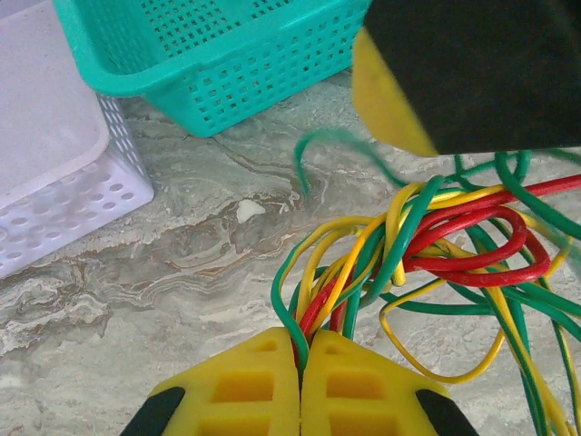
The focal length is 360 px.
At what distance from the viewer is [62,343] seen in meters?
0.246

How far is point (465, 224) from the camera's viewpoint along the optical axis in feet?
0.277

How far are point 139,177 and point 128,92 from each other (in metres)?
0.079

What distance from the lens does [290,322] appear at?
8.5cm

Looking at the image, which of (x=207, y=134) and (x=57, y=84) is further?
(x=57, y=84)

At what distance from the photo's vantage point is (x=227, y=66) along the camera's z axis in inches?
8.70

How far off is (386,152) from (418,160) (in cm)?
2.5

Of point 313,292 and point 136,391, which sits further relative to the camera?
point 136,391

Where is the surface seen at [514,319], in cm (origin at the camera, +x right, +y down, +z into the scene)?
(5.5, 2.5, 8.9)

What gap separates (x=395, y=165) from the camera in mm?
270

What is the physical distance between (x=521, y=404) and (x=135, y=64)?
34.9 centimetres

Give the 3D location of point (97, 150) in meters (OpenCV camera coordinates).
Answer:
(-0.113, -0.039, 0.203)

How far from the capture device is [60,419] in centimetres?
22.7

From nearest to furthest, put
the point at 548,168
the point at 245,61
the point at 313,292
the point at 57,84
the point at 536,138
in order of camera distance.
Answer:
the point at 536,138 < the point at 313,292 < the point at 245,61 < the point at 548,168 < the point at 57,84

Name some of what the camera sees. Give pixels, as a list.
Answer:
- cables (427, 245)

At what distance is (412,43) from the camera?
0.236ft

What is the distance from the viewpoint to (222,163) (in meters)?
0.289

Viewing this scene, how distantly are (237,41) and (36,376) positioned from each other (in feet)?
0.834
